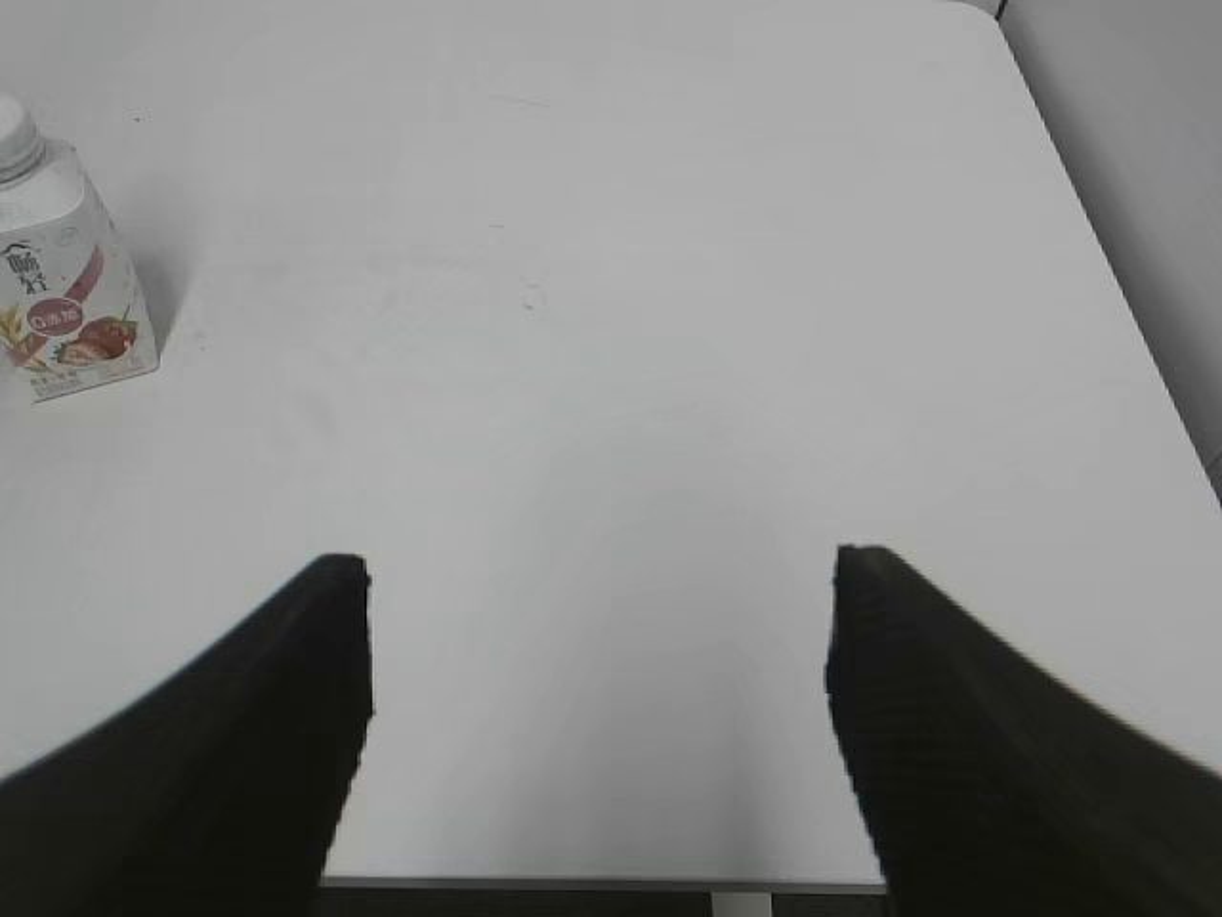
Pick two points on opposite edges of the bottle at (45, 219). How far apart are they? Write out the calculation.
Actual size ≈ 13.4 cm
Edge pixels: (14, 98), (90, 388)
Size in the image = √((90 - 14)² + (388 - 98)²) = 300 px
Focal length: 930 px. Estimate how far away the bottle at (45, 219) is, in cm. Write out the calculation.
Distance = focal length · actual size / size in the image = 930 · 13.4 / 300 = 41.5 cm
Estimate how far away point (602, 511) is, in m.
0.418
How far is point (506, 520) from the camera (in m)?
0.412
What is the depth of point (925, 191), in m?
0.574
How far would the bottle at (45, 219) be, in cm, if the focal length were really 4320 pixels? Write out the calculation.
Distance = focal length · actual size / size in the image = 4320 · 13.4 / 300 = 193.0 cm
